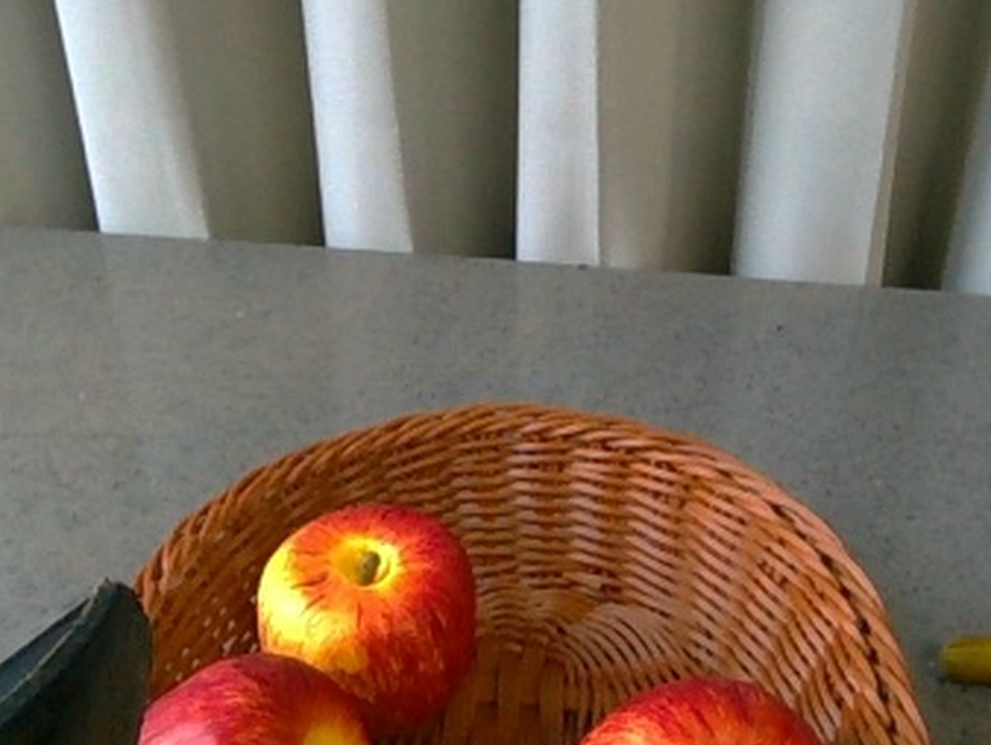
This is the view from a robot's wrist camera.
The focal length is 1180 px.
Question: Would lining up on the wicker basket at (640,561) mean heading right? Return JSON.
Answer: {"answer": true}

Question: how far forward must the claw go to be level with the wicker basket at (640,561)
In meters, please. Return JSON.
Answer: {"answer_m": 0.261}

